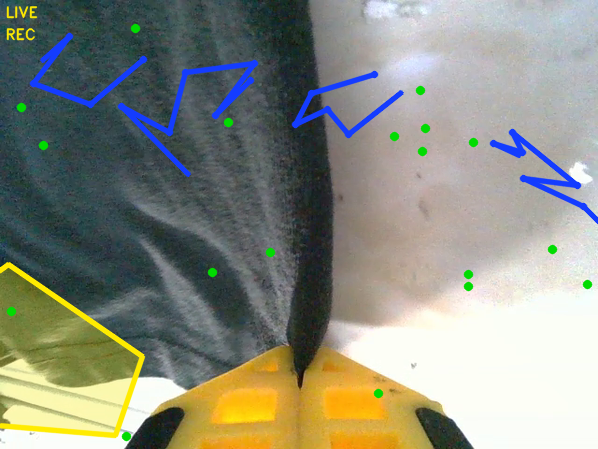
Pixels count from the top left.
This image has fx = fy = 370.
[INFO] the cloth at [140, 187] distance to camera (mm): 98
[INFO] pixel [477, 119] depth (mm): 65
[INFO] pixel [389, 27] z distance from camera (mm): 61
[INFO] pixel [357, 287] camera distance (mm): 95
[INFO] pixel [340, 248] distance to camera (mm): 90
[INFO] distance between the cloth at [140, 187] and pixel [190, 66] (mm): 39
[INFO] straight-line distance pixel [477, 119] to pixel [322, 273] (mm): 49
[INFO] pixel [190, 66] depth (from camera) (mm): 74
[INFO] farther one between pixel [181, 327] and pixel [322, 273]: pixel [181, 327]
